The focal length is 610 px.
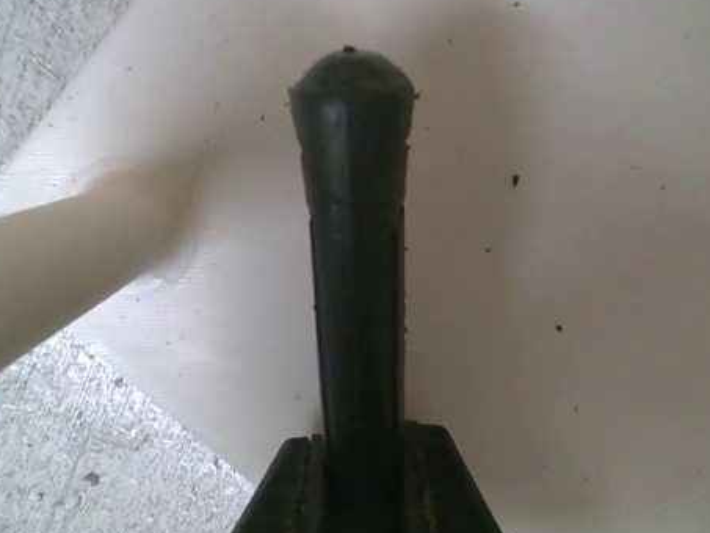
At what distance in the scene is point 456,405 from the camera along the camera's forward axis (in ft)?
0.343

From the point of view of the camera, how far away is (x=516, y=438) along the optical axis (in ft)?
0.346

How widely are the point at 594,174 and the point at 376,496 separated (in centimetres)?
5.9

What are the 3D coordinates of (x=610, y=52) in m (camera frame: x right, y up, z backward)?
(0.040, 0.033, -0.093)

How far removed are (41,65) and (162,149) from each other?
2.4cm

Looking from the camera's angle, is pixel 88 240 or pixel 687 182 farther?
pixel 687 182

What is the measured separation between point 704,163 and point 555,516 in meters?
0.065

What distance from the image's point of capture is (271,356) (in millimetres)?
105

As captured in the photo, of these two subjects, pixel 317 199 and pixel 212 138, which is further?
pixel 212 138

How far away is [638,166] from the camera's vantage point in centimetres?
9.7

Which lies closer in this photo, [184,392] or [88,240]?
[88,240]

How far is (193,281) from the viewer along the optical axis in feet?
0.338

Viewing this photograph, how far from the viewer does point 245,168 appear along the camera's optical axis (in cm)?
9.8

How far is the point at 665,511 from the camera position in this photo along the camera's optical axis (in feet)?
0.351

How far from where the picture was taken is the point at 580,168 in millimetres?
97

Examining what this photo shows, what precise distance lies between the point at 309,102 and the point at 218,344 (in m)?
0.056

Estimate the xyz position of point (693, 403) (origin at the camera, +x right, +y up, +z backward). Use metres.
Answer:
(0.057, -0.023, -0.103)

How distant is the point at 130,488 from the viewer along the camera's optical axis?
0.398 ft

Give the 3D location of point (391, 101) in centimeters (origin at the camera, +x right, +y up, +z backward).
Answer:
(0.4, 1.7, -6.1)

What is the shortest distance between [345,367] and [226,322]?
0.119ft

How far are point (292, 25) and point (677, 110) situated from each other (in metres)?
0.062
